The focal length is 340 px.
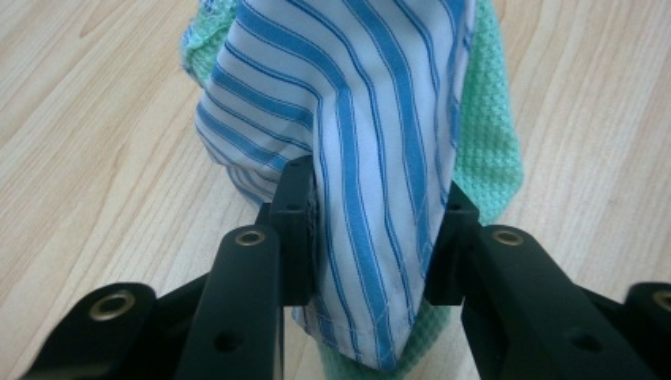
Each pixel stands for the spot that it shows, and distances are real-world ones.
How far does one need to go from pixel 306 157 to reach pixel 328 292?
0.133ft

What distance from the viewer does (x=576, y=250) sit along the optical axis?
0.131m

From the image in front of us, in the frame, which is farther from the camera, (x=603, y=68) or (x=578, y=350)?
(x=603, y=68)

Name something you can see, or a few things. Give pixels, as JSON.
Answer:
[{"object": "green waffle-weave cloth", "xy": [486, 135]}, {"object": "blue-striped white cloth", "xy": [348, 119]}]

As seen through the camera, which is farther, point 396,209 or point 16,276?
point 16,276

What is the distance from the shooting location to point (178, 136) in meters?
0.161

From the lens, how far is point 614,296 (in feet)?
0.413

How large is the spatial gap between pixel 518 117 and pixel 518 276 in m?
0.106

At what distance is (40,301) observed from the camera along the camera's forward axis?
0.144 m

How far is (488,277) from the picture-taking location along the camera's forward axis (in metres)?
0.069

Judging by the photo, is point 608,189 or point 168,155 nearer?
point 608,189

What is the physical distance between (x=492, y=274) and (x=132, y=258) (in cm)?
14.2

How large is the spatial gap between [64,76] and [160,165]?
0.259 feet

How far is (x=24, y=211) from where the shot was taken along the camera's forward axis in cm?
15.6

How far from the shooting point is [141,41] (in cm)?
17.9

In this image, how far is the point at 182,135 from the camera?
0.528ft

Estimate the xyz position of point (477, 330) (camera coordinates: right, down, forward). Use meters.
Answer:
(0.031, 0.030, 0.074)

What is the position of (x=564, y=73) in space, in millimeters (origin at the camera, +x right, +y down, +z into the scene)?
(102, -52, 152)
